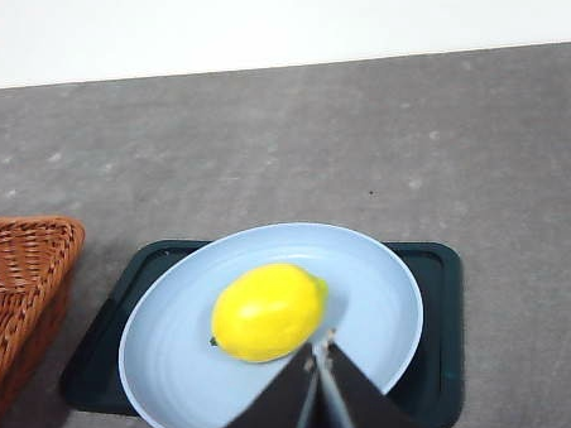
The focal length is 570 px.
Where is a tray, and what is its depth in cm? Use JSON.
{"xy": [427, 392], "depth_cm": 34.5}
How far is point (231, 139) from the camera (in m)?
0.626
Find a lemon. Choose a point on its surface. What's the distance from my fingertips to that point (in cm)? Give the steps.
Where the fingertips would meet: pixel (322, 384), depth ≈ 12.3 cm
Lemon: pixel (270, 309), depth ≈ 34.5 cm
Ahead = object depth - fingertip depth = 34.5 - 12.3 = 22.2 cm
Right of the fingertips ≈ -3.0 cm
Down from the fingertips ≈ 0.8 cm
Distance = √(ahead² + right² + down²) = √(22.2² + (-3.0)² + 0.8²) = 22.4 cm
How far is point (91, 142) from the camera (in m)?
0.669
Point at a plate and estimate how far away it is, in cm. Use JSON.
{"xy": [183, 383], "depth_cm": 36.7}
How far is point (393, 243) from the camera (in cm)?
44.9
